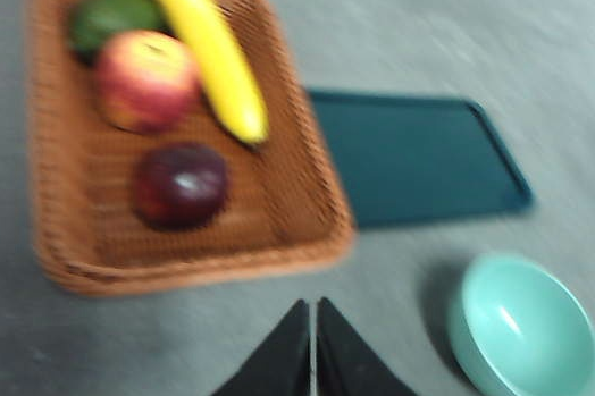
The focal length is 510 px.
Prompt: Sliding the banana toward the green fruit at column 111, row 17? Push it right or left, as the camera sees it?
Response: Left.

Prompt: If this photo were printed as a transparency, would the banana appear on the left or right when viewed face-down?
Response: Right.

